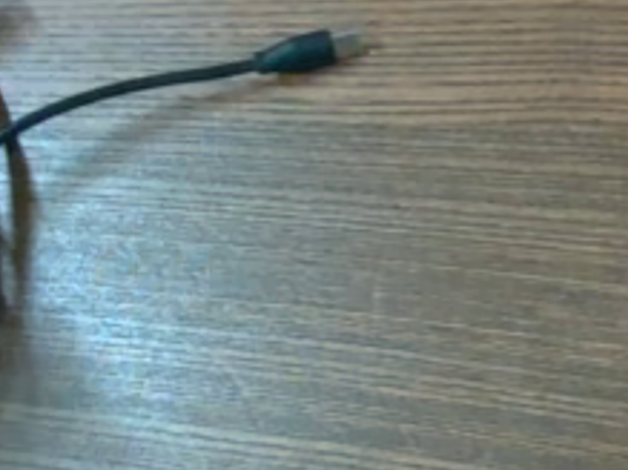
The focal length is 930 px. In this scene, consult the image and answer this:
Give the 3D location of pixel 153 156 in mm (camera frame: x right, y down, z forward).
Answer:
(-43, -22, 264)

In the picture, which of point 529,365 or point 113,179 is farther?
point 113,179

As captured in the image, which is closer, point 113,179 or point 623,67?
point 623,67

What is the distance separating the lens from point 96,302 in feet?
0.85

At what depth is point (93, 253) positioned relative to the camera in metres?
0.26

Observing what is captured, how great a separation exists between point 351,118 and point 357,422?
7.9cm

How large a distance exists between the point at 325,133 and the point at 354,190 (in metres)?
0.02

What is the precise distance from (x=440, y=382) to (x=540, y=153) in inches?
2.44

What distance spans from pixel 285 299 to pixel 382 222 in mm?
32

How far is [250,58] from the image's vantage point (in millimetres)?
262

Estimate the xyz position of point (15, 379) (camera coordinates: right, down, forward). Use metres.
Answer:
(-0.080, 0.040, 0.261)

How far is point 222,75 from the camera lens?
0.858 ft

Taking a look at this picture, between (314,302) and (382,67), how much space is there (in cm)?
6.5

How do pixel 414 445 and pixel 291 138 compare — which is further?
pixel 291 138

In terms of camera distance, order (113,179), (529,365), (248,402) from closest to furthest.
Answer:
(529,365)
(248,402)
(113,179)

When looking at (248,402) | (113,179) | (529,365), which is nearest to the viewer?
(529,365)

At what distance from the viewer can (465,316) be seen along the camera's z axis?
0.23 meters

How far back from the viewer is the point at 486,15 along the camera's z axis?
24.2 centimetres

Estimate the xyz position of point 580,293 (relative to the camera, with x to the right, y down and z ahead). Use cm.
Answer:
(6.4, 1.4, 21.7)

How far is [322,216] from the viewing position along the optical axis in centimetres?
24.3

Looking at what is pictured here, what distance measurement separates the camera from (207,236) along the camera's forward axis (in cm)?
25.2

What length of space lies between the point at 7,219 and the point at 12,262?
0.01 m

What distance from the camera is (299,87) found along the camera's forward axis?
255mm
